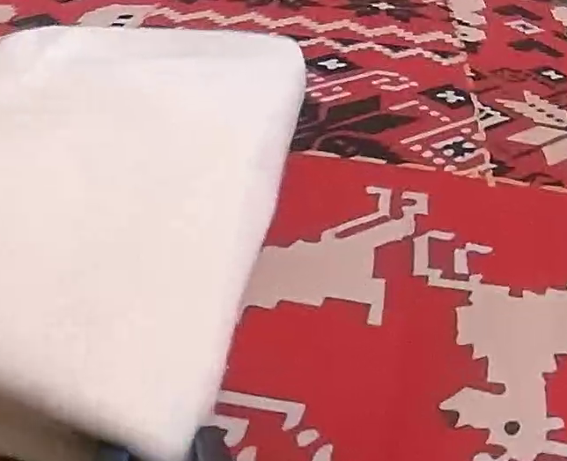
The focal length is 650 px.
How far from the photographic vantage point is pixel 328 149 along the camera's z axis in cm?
31.6

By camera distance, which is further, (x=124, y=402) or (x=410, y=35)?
(x=410, y=35)

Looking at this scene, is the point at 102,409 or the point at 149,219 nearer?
the point at 102,409

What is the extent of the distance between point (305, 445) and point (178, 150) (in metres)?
0.097

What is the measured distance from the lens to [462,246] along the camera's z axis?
10.38 inches

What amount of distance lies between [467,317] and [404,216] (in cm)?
6.1

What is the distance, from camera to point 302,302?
9.24 inches

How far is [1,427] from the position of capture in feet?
0.542

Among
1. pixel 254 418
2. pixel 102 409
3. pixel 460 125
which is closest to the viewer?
pixel 102 409

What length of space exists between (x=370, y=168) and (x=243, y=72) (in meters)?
0.088

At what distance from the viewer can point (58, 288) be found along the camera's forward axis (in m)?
0.147

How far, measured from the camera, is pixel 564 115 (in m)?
0.360

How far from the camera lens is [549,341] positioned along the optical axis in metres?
0.224

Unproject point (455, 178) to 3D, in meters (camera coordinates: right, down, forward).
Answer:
(0.082, -0.025, 0.301)

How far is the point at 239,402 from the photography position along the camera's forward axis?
0.656 ft

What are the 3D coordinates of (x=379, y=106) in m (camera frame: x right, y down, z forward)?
(0.054, -0.068, 0.354)

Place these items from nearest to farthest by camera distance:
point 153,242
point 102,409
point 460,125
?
point 102,409 → point 153,242 → point 460,125

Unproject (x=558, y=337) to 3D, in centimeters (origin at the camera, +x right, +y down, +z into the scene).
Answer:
(10.4, 3.7, 22.6)

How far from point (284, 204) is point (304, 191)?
0.53 inches

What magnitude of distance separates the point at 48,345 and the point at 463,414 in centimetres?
13.1

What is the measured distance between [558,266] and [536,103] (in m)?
0.150

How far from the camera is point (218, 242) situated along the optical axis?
17.8cm

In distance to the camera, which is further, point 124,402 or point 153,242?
point 153,242
